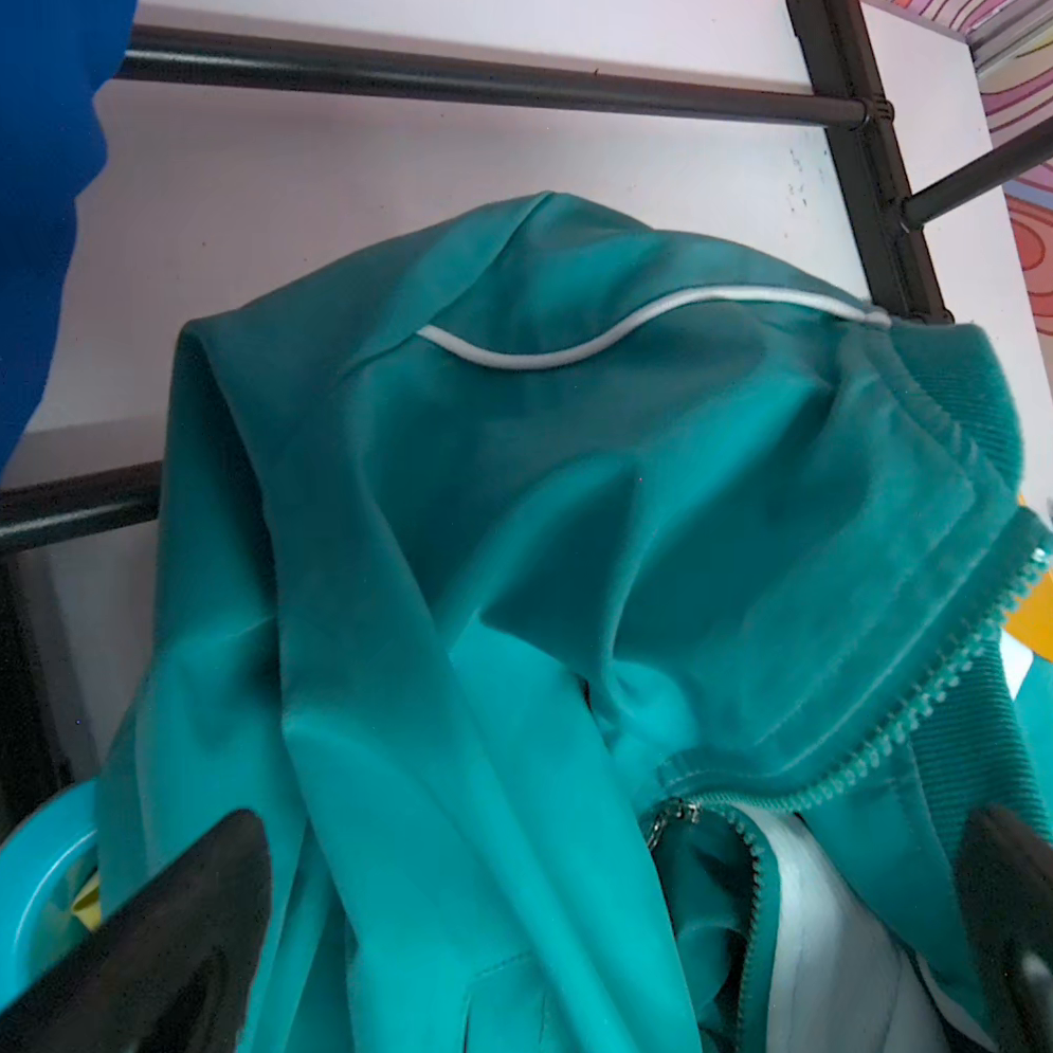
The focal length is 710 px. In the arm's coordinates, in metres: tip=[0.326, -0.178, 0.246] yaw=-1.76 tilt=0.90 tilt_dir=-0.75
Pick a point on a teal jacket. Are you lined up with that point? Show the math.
Teal jacket: pixel (598, 547)
Spot straight below the gripper: (454, 791)
Offset right in the image ≈ 0.023 m
Offset up in the image ≈ 0.045 m
Image right, in the arm's axes = (cos(yaw), sin(yaw)) = (cos(-1.76), sin(-1.76)) = (-0.188, -0.982)
Image up, in the arm's axes = (-sin(yaw), cos(yaw)) = (0.982, -0.188)
Move = offset right × image right + offset up × image up = 0.023 × (-0.188, -0.982) + 0.045 × (0.982, -0.188) = (0.040, -0.031) m
Target = tip + move = (0.326, -0.178) + (0.040, -0.031) = (0.366, -0.209) m
Distance to move = √(0.040² + (-0.031)²) = 0.051 m
Lined up (within 0.02 m)? 0.051 ≥ 0.02, so no
